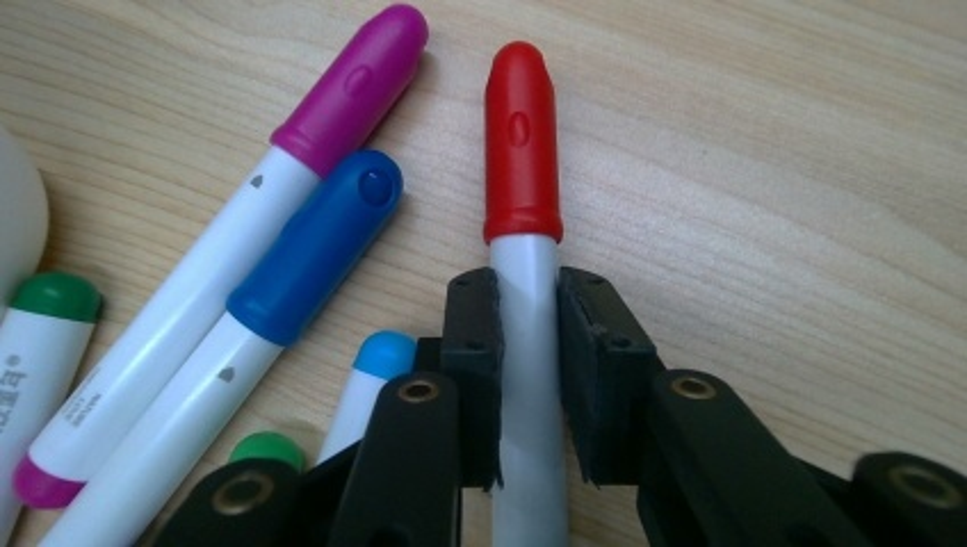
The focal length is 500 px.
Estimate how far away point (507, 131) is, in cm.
9.2
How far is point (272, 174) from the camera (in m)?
0.111
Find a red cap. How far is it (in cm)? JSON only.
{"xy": [521, 149], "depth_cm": 9.1}
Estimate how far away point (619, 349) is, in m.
0.068
